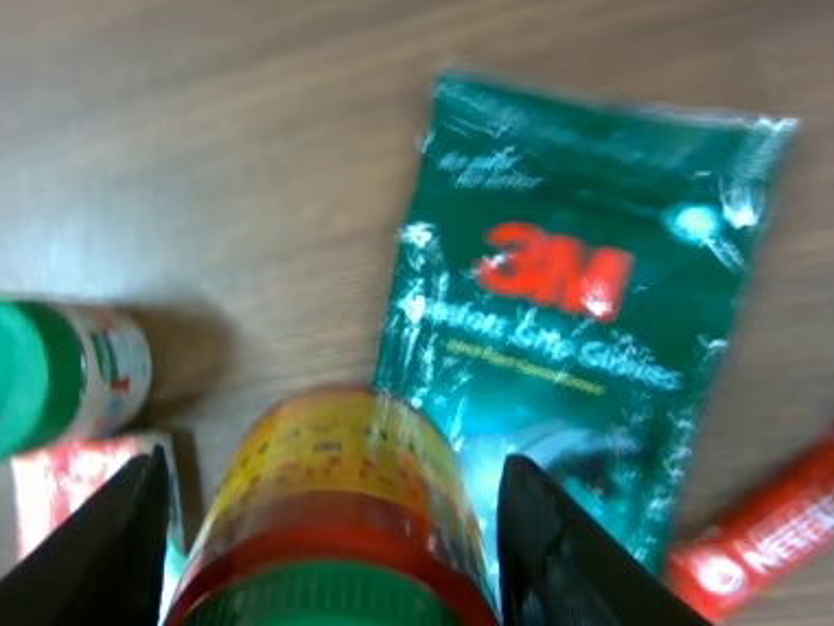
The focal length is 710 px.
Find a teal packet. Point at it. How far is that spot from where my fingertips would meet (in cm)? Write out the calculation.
Where the fingertips would meet: pixel (333, 490), depth ≈ 9.5 cm
Teal packet: pixel (583, 230), depth ≈ 29.8 cm
Ahead = object depth - fingertip depth = 29.8 - 9.5 = 20.3 cm
Right of the fingertips ≈ 10.5 cm
Down from the fingertips ≈ -3.4 cm
Straight-line distance = √(ahead² + right² + down²) = √(20.3² + 10.5² + (-3.4)²) = 23.1 cm
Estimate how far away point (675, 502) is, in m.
0.28
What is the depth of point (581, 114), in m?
0.30
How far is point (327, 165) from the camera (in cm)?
34.7
